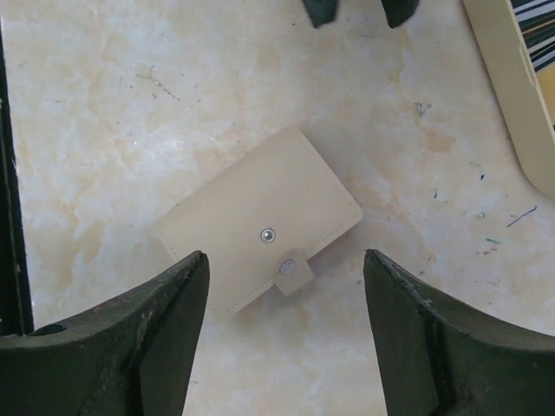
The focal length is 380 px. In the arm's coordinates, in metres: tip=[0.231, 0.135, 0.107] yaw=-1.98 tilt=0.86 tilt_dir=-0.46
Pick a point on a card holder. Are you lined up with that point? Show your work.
Card holder: at (264, 217)
Where the gripper would land if lowered vertically: (280, 243)
Offset right in the picture ≈ -0.009 m
Offset up in the picture ≈ 0.017 m
Picture right, in the arm's axes = (cos(yaw), sin(yaw)) = (cos(-1.98), sin(-1.98)) = (-0.398, -0.917)
Picture up, in the arm's axes = (-sin(yaw), cos(yaw)) = (0.917, -0.398)
Move = offset right × picture right + offset up × picture up = -0.009 × (-0.398, -0.917) + 0.017 × (0.917, -0.398) = (0.019, 0.001) m
Target = tip + move = (0.231, 0.135) + (0.019, 0.001) = (0.250, 0.136) m
Length of the move = √(0.019² + 0.001²) = 0.019 m
Lined up (within 0.02 m)? 0.019 < 0.02, so yes
